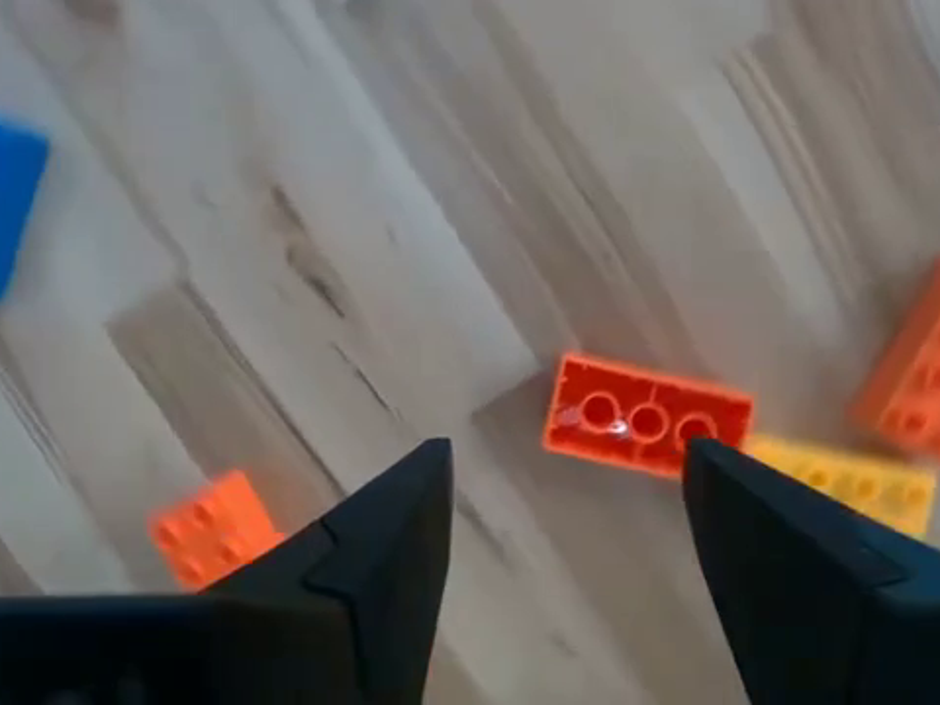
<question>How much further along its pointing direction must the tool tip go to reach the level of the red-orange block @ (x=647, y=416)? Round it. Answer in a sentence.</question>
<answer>For the fingertips to be even with the red-orange block @ (x=647, y=416), the arm must advance 9cm.</answer>
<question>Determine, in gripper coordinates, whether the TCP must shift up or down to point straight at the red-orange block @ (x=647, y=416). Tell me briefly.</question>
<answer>Shift down.</answer>
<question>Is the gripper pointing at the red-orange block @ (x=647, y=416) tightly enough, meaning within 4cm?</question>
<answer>no</answer>
